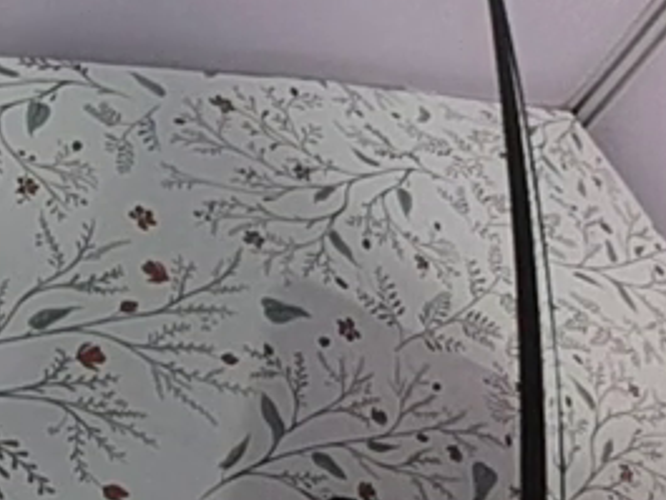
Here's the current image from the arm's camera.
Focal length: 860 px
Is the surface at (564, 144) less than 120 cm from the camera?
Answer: Yes.
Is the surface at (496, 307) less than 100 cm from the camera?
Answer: Yes.
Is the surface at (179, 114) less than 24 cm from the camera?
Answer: No.
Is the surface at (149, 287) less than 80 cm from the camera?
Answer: Yes.
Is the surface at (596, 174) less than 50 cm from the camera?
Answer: No.
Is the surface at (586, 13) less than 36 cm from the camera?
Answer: No.
